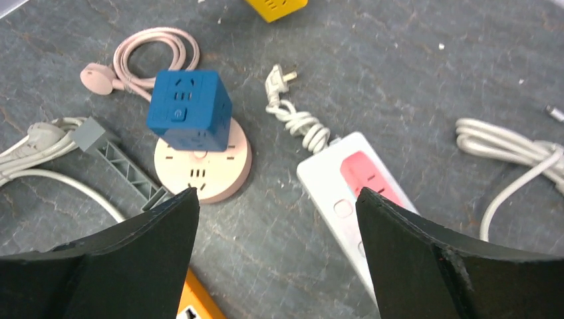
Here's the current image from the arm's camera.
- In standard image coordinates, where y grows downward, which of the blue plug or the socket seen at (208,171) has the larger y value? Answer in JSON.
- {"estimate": "the socket"}
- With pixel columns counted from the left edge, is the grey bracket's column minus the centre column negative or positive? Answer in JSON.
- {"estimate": "negative"}
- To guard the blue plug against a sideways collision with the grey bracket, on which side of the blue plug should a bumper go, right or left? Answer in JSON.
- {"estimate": "left"}
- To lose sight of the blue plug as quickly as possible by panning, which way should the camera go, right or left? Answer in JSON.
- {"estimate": "right"}
